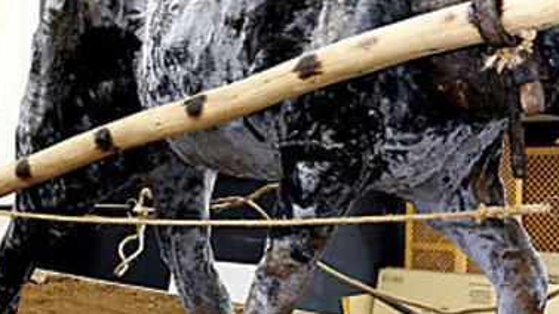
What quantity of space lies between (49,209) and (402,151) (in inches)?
46.3

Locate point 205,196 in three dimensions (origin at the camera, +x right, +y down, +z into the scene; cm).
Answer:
(-21, 11, 256)

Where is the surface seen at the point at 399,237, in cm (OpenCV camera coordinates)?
(78, 52, 591)

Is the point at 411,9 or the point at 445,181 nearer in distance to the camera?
the point at 411,9

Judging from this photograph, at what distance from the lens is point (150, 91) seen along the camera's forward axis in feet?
6.79

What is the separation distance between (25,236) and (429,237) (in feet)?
11.8

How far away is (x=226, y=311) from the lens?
2.44 meters

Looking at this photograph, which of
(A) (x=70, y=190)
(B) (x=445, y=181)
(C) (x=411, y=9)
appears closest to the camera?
(C) (x=411, y=9)

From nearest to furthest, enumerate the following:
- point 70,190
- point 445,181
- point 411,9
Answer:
point 411,9
point 445,181
point 70,190

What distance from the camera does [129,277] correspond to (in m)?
6.72

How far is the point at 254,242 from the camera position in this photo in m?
5.94

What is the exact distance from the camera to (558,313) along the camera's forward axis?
436 centimetres

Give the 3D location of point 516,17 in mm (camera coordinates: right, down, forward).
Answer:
(330, -195, 1278)

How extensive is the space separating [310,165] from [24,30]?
8.50 ft

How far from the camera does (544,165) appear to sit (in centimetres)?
536

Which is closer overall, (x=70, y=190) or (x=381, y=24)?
(x=381, y=24)

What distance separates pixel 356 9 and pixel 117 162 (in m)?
0.98

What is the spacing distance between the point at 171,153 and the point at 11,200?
2.03m

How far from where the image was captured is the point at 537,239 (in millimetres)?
5371

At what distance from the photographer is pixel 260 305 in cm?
170

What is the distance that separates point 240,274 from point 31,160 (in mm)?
3985

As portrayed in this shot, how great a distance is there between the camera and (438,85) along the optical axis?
5.06 feet

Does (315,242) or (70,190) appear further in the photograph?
(70,190)
